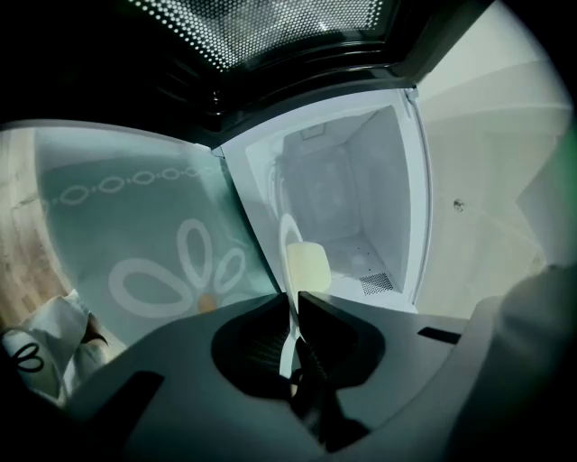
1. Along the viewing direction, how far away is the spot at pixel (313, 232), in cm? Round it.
45 centimetres.
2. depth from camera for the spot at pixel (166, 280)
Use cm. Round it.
8 centimetres.
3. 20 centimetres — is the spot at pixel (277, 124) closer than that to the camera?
Yep.
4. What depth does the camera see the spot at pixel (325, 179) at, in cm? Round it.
38 centimetres.
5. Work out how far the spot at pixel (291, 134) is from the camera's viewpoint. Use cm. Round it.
22 centimetres.
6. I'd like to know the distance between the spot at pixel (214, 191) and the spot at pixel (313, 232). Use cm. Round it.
35 centimetres.
